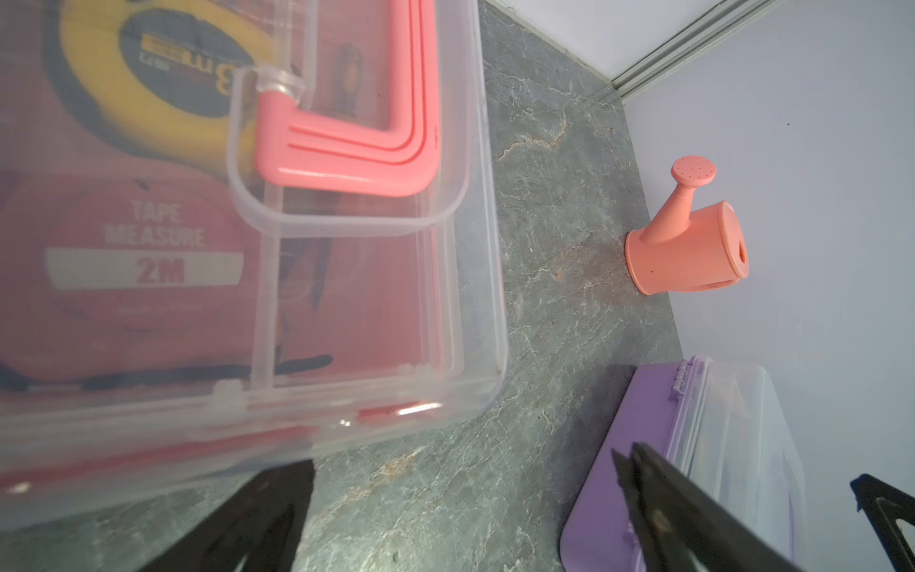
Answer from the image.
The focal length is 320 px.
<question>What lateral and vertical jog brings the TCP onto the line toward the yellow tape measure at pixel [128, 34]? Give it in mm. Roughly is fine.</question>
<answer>left 142 millimeters, up 115 millimeters</answer>
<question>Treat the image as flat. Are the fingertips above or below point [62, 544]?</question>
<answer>above</answer>
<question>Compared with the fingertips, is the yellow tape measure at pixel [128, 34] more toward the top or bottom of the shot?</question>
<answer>top</answer>
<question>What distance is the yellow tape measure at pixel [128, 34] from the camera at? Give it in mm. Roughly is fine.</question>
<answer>137 millimeters</answer>
